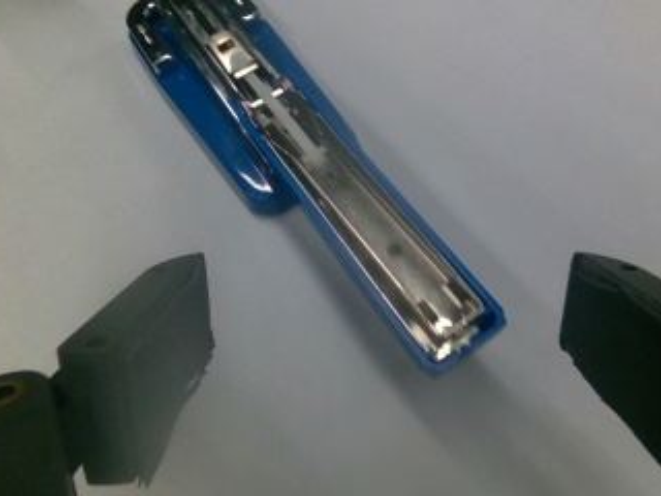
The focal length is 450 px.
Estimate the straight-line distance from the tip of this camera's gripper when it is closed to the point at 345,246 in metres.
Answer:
0.02

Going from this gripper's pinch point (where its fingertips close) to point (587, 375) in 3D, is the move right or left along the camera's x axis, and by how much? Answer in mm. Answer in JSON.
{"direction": "right", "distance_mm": 40}

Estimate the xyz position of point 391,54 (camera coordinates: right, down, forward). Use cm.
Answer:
(2.7, -8.6, 19.8)

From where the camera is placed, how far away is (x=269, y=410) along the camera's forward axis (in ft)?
0.46

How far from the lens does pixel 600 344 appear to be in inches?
3.33

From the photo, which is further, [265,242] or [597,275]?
[265,242]

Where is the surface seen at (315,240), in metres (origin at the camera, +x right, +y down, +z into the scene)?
(-0.005, -0.003, 0.163)

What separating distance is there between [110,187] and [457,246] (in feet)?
0.46

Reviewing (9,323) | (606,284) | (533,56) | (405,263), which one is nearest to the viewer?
(606,284)

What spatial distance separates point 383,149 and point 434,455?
0.11m

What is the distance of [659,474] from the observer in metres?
0.12

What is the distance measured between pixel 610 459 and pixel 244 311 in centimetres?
11.9

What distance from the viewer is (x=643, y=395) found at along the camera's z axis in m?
0.07

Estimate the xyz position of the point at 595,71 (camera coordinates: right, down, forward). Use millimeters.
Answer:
(110, -73, 181)

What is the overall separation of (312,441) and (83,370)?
0.09m

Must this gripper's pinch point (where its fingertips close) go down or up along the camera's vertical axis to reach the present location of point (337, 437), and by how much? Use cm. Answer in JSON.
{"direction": "down", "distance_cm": 5.0}

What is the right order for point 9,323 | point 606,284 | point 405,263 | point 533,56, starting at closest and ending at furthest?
point 606,284 → point 405,263 → point 9,323 → point 533,56

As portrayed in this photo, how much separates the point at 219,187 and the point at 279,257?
0.134 feet

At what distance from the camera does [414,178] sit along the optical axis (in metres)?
0.17

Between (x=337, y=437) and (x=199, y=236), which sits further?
(x=199, y=236)

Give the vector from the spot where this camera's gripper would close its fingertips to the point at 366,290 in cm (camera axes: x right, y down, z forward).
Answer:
(-0.3, 0.5, 0.8)

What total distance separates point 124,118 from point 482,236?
160 millimetres

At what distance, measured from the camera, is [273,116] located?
0.484ft

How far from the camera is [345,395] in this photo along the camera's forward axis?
13.9 centimetres

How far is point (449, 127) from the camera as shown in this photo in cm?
17.8

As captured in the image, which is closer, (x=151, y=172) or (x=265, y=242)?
(x=265, y=242)

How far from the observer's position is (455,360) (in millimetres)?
108
